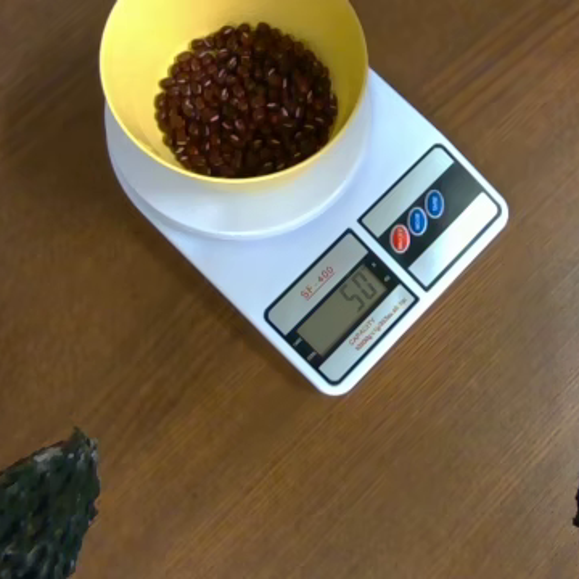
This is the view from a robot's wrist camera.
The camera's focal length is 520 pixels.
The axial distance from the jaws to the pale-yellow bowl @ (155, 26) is twenty-one centimetres.
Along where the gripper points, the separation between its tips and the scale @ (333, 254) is nineteen centimetres.
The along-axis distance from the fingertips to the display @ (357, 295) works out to nineteen centimetres.
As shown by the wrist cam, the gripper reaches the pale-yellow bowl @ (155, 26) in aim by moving up.
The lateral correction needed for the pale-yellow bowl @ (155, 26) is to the left.
